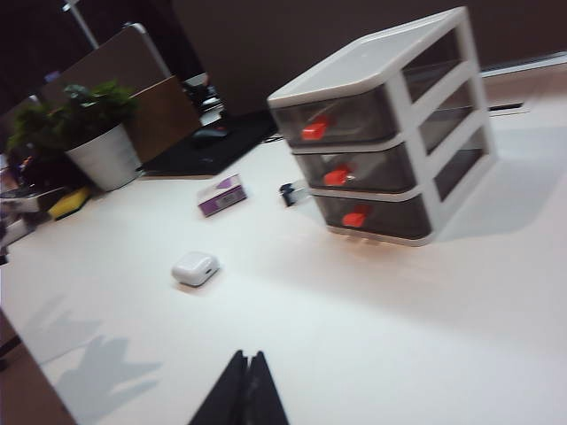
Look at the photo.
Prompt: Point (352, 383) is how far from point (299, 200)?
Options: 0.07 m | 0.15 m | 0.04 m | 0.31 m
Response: 0.31 m

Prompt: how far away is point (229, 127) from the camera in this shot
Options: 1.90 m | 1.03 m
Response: 1.03 m

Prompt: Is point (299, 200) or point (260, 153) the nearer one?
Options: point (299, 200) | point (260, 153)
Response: point (299, 200)

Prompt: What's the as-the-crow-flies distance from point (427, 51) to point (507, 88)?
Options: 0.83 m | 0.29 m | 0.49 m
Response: 0.29 m

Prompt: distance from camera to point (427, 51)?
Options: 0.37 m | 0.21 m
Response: 0.37 m

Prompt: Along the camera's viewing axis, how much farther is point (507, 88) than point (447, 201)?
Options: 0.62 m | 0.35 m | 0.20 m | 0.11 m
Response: 0.20 m

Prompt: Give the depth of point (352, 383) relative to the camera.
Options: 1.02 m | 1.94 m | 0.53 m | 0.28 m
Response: 0.28 m

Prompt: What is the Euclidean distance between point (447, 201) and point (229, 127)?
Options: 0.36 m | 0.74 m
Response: 0.74 m

